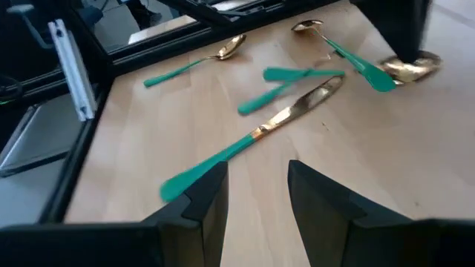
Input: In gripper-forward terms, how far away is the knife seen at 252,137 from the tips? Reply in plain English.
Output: 4.9 inches or so.
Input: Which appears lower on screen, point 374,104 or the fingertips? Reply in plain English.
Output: The fingertips are lower in the image.
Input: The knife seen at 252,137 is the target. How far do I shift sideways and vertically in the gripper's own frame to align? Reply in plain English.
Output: You'd move 0.2 inches to the right and 1.2 inches down.
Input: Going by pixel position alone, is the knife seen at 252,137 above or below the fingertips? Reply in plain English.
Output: In the photo, the knife seen at 252,137 is above the fingertips.
